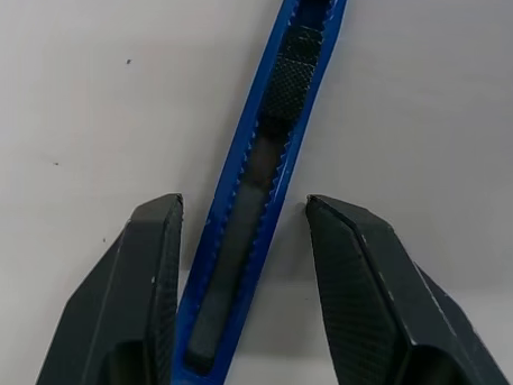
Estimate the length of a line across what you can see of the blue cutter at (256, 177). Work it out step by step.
Actual size ≈ 1.5 cm
Endpoints: (224, 167), (286, 187)
Apparent size = √((286 − 224)² + (187 − 167)²) = 65 px
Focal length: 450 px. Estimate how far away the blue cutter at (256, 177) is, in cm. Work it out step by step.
Depth = focal length × actual size / apparent size = 450 × 1.5 / 65 = 10.4 cm
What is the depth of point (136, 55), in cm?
12.1
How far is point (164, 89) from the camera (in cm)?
11.8
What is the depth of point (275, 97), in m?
0.105
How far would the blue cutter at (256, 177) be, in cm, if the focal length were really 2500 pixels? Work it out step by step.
Depth = focal length × actual size / apparent size = 2500 × 1.5 / 65 = 57.7 cm
